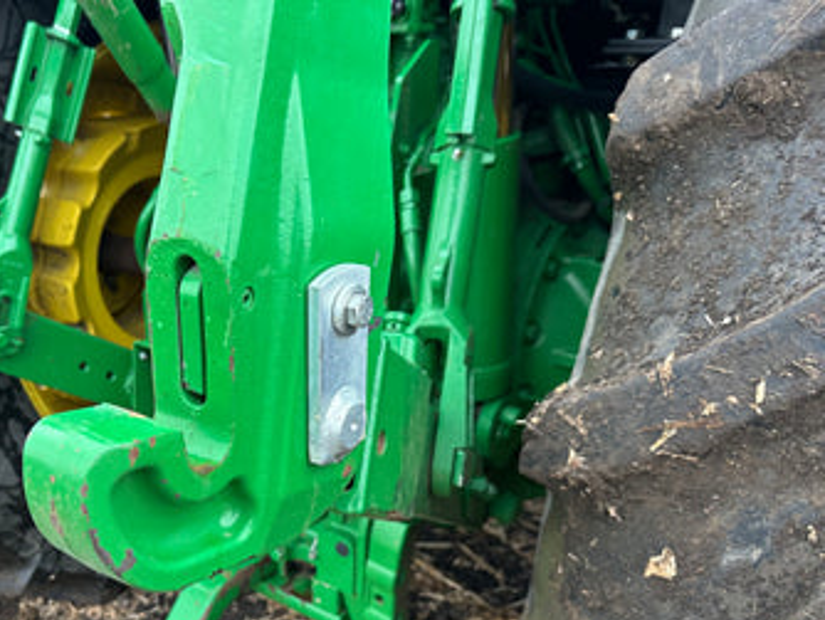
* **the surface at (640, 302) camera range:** 47.0 in
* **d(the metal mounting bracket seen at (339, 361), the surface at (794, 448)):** 15.5 in
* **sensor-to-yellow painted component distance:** 72.6 in
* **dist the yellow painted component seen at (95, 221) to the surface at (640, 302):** 35.4 in
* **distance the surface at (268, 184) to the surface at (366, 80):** 5.5 in
